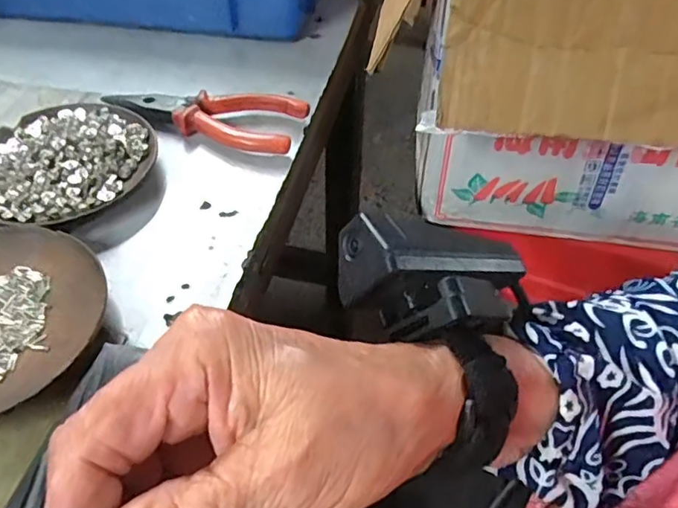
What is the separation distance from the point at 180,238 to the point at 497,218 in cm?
29.1

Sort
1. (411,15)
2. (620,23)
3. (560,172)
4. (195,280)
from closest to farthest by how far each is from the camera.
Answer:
(195,280)
(620,23)
(560,172)
(411,15)

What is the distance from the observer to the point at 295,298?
85.9 centimetres

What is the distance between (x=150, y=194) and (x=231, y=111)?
89 millimetres

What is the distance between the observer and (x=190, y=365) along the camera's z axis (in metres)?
0.15

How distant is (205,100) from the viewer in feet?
1.28

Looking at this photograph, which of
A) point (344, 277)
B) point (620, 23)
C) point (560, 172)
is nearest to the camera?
point (344, 277)

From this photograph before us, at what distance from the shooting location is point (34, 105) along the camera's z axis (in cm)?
40.6

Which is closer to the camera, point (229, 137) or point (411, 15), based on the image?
point (229, 137)

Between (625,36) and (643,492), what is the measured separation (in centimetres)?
25.9

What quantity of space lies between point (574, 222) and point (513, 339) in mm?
308

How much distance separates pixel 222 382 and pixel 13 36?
0.47 metres

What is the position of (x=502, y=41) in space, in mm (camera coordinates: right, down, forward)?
(102, -134, 365)

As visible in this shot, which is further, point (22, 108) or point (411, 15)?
point (411, 15)

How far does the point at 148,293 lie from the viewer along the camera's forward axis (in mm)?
299

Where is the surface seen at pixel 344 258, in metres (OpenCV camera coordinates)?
(0.002, 0.002, 0.214)

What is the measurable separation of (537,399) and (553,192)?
292mm

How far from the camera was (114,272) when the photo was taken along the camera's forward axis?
12.16 inches

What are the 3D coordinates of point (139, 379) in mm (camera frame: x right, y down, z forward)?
(-51, 32, 147)

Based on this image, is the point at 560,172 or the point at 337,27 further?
the point at 337,27

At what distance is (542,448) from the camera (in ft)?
0.74

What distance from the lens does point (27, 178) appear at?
12.95 inches

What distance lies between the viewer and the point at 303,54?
0.47 meters
